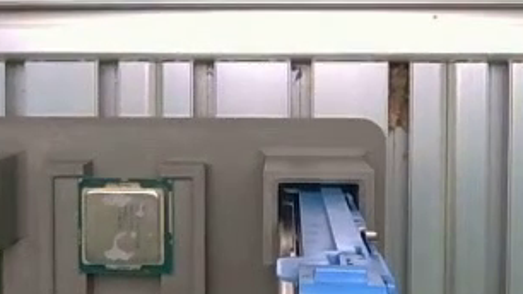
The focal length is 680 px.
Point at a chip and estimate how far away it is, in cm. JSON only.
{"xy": [125, 228], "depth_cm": 26.0}
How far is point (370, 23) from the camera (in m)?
0.276
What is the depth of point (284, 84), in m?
0.277
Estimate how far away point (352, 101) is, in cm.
27.6
